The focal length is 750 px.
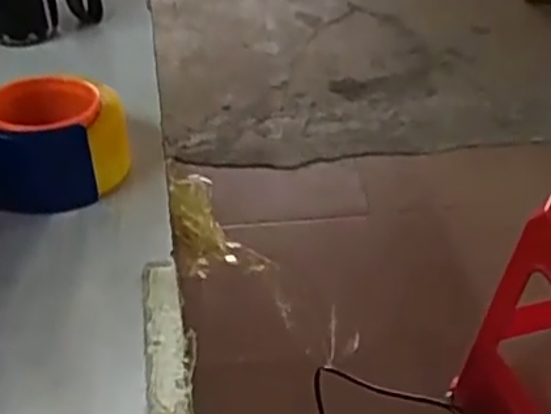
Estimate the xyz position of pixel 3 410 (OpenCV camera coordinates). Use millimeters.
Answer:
(-152, 114, 420)

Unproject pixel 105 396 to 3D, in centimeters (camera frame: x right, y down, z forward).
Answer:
(-9.7, 10.8, 42.4)

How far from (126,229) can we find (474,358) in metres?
0.900

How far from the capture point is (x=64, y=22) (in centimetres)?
77.6

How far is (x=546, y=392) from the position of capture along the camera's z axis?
4.386 feet

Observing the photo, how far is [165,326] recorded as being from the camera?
0.456m

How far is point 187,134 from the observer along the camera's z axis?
7.052 feet

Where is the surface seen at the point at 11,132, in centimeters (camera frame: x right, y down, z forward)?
(-17.7, -4.8, 52.8)

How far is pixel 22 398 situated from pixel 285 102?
1911 mm

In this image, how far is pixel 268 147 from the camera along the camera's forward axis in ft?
6.653

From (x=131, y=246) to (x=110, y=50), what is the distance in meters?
0.315

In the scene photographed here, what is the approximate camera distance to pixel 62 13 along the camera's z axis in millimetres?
771

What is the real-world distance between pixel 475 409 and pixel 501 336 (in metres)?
0.176

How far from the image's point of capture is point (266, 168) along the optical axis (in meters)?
2.012

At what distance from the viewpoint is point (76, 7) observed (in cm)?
77.5

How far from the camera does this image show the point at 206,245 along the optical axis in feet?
2.030
